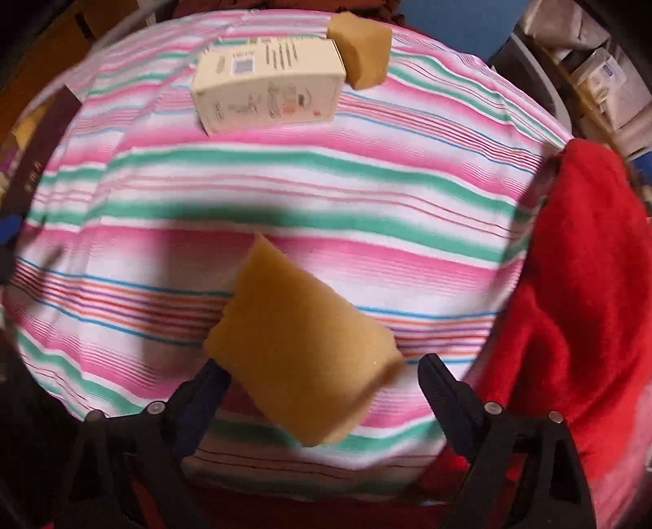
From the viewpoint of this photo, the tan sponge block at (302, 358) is 4 inches away.
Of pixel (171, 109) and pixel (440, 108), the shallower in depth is pixel (171, 109).
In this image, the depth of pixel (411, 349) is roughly 6 inches.
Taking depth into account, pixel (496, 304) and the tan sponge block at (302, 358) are 6 inches apart.
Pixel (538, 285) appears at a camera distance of 5 inches.
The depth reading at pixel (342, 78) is 5 inches.
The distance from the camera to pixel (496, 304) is 6 inches.
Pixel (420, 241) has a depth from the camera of 6 inches.
